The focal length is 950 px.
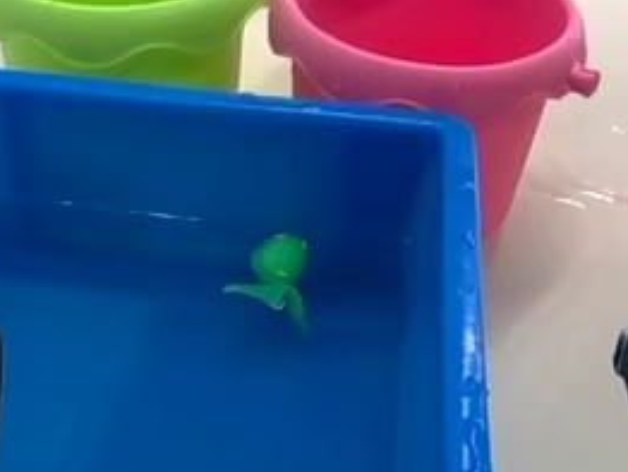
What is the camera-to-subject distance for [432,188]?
11.99 inches

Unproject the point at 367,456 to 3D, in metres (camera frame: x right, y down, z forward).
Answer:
(0.016, 0.067, 0.282)

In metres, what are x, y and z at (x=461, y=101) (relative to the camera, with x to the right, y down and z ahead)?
(0.048, -0.044, 0.315)

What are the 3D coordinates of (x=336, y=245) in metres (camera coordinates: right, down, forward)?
(0.007, 0.004, 0.327)

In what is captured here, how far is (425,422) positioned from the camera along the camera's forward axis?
239 millimetres

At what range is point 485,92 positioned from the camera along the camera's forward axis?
0.315m

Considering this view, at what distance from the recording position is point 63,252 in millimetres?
338

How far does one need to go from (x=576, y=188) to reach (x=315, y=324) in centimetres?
16.6

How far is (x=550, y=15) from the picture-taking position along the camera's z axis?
37.2cm

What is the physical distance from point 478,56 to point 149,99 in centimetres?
15.3

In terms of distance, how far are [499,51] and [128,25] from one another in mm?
153

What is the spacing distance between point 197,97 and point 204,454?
116 millimetres

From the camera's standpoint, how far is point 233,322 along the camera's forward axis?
1.066 ft

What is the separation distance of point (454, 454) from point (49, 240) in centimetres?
18.7

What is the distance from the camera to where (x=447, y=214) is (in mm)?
275

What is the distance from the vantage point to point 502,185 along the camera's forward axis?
35.1cm

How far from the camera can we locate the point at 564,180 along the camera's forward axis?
434mm
